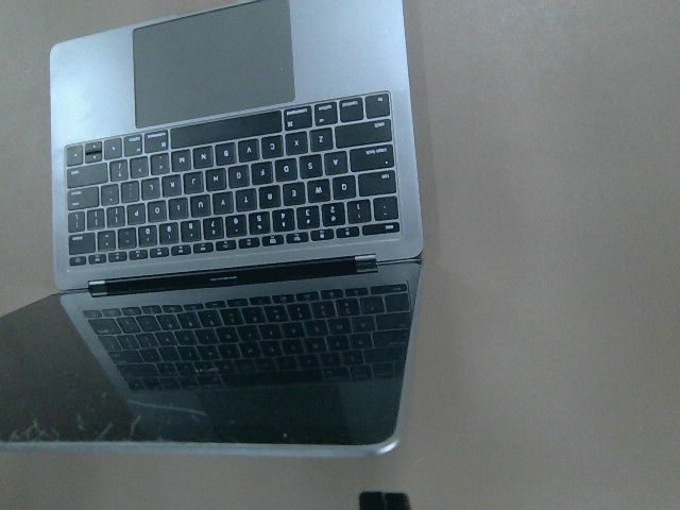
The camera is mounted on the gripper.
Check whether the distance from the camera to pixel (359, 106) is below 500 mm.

Yes.

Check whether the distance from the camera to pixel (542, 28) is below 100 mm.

No.

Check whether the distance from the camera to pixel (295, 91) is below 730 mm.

Yes.

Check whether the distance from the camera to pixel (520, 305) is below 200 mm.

No.

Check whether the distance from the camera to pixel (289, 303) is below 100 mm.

No.

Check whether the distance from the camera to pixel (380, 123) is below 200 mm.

No.

